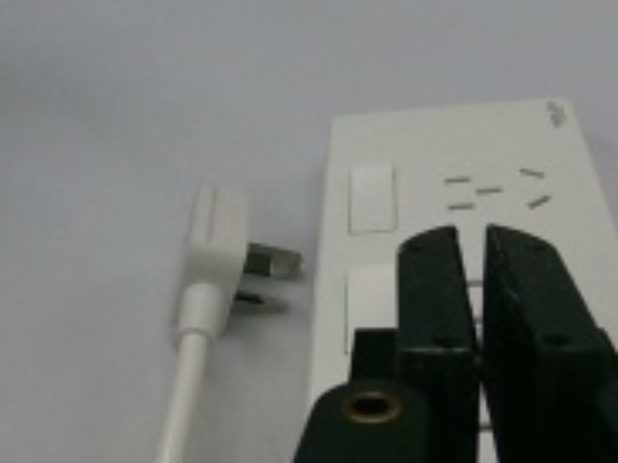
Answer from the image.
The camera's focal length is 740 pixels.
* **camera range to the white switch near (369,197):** 22.2 centimeters.
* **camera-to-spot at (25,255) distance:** 27.1 centimeters.
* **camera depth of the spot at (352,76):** 32.6 centimeters.
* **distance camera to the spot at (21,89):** 36.3 centimeters.
